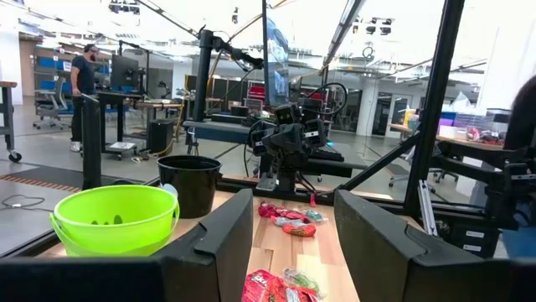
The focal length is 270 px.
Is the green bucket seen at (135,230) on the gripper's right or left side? Left, no doubt.
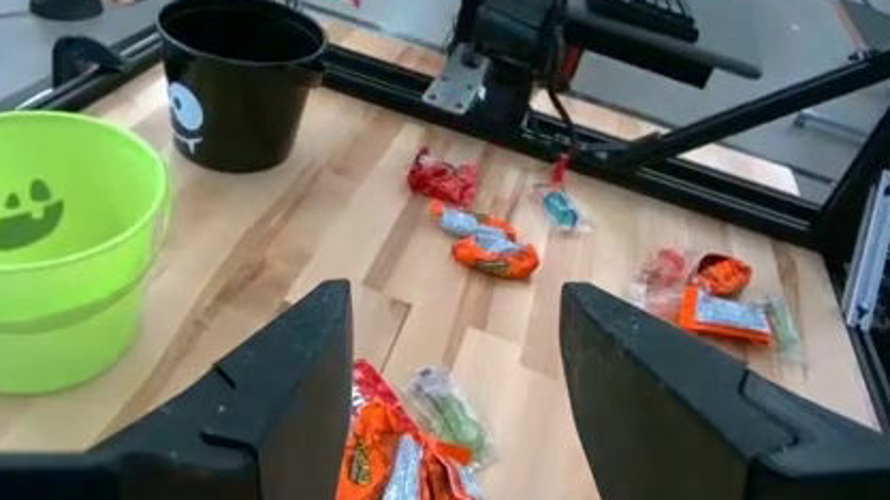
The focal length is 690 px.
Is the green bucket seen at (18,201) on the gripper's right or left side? Left, no doubt.
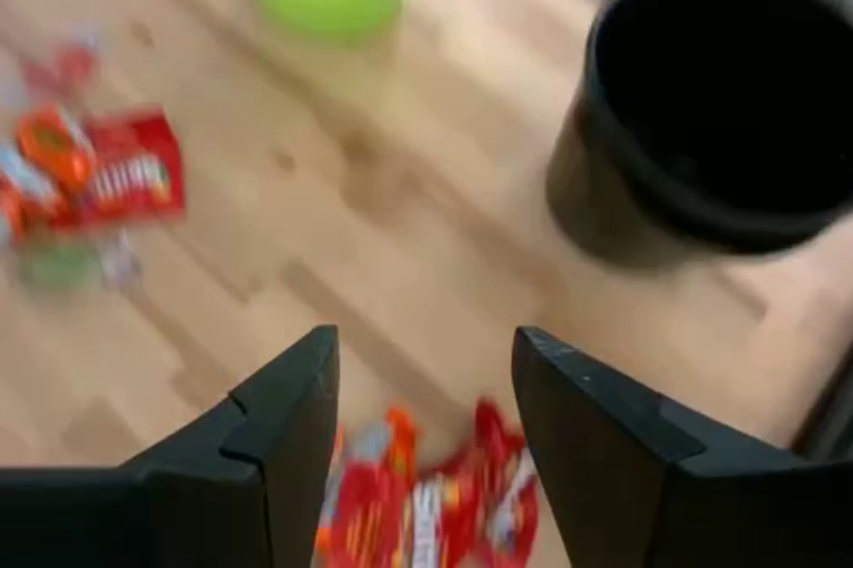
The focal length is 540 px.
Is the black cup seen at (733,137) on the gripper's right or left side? Right, no doubt.
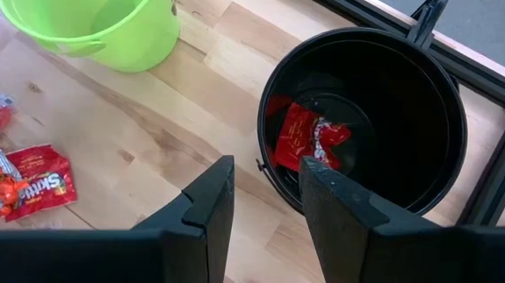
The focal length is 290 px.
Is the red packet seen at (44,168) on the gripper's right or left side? Left, no doubt.
